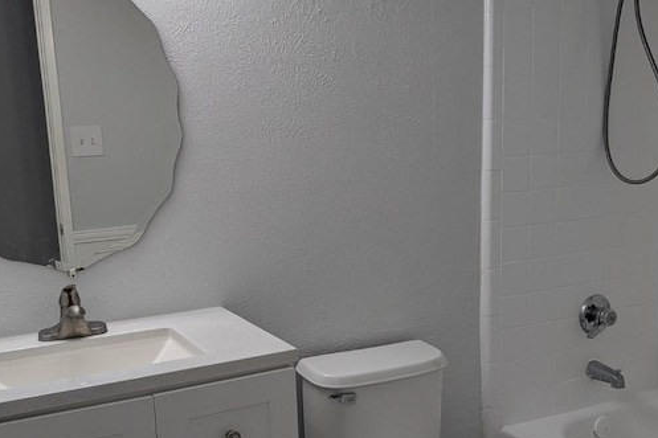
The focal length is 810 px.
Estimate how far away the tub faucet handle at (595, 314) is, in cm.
274.4
